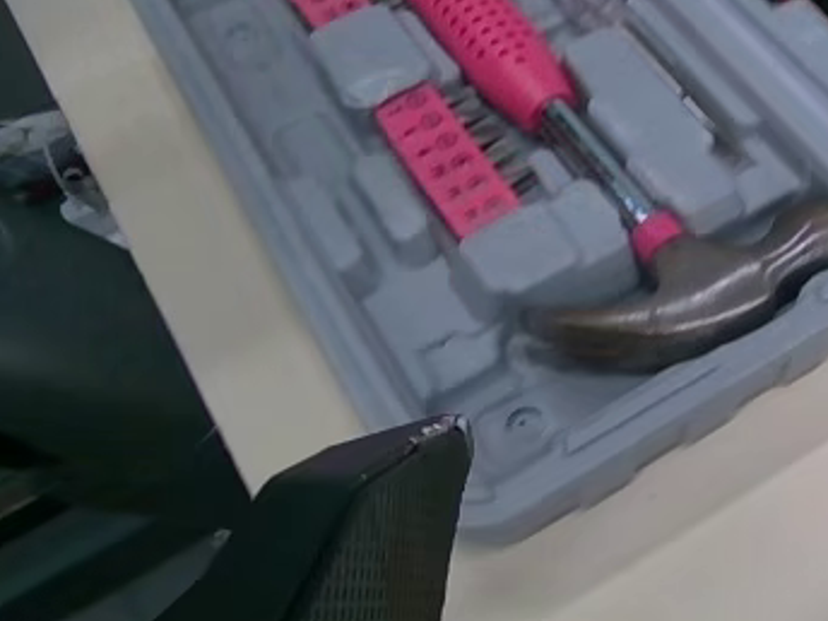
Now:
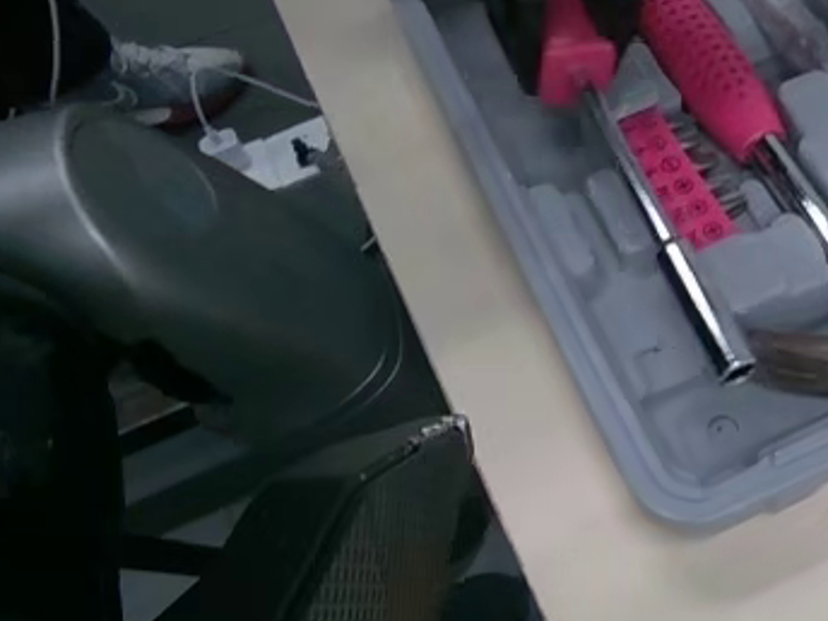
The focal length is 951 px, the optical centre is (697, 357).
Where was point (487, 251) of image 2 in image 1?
[252, 257]
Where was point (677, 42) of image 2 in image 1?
[449, 10]
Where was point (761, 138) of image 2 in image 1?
[548, 103]
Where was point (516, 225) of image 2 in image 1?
[274, 222]
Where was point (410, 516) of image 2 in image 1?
on the gripper
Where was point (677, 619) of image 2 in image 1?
out of view
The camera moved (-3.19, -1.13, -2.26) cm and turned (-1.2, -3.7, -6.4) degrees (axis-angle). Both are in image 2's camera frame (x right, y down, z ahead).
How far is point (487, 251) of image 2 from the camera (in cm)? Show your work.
In image 1: (252, 257)
Lens distortion: small
Corrected for the turn = (252, 257) rotated by (1.2, 3.7, 6.4) degrees = (338, 195)
Parallax in x = 338 - 487 = -149 px
Pixels from centre = 338 - 697 = -359 px
Depth = (focal length * move right - pixels from centre * move ahead) / parallax = (951 * (-3.19) - (-359) * (-2.26)) / (-149) = (-3033.69 - 811.34) / (-149) = -3845.03 / (-149) = 25.8 cm
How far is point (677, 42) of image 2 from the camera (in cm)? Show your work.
In image 1: (449, 10)
Lens distortion: small
Corrected for the turn = (449, 10) rotated by (1.2, 3.7, 6.4) degrees = (553, -30)
Parallax in x = 553 - 677 = -124 px
Pixels from centre = 553 - 697 = -144 px
Depth = (focal length * move right - pixels from centre * move ahead) / parallax = (951 * (-3.19) - (-144) * (-2.26)) / (-124) = (-3033.69 - 325.44) / (-124) = -3359.13 / (-124) = 27.1 cm
